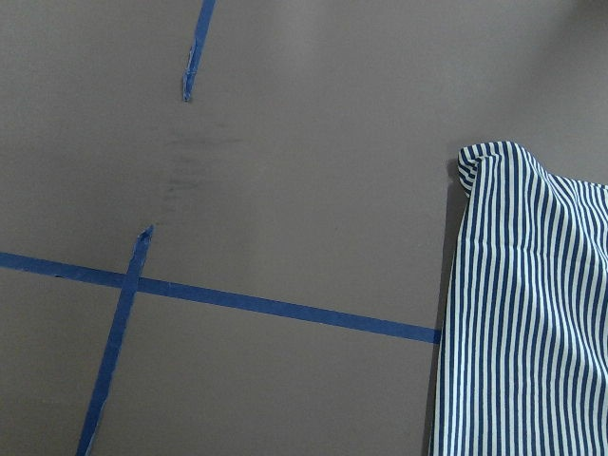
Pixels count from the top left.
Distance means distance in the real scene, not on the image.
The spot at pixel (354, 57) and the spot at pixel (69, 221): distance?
About 0.256 m apart.
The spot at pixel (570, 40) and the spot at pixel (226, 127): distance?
About 0.324 m apart.
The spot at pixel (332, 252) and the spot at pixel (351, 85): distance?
About 0.142 m apart.
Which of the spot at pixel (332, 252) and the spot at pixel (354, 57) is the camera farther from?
That's the spot at pixel (354, 57).
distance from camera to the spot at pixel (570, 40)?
The spot at pixel (570, 40) sits about 0.402 m away.
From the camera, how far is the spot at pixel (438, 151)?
The depth is 0.355 m.
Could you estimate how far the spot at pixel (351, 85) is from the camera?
Depth: 0.362 m.
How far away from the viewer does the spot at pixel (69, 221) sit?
The depth is 0.307 m.
